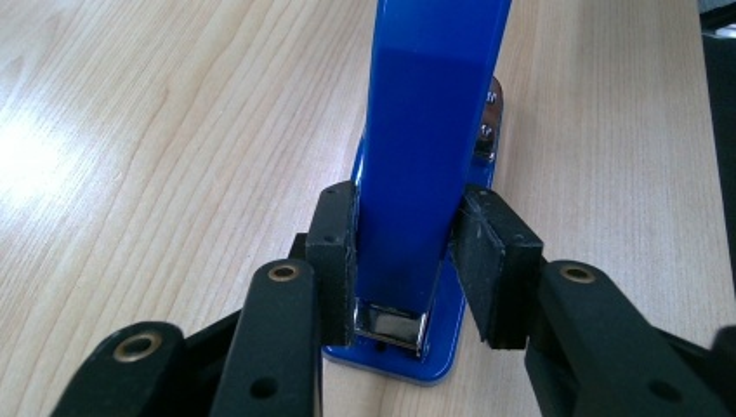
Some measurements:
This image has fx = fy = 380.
The distance between the lens and the point at (259, 32) is 8.1 in.
As the crow flies, the stapler seen at (429, 131) to the point at (394, 337) is 2.8 in.
In camera coordinates, the point at (394, 337) has a depth of 4.7 in.
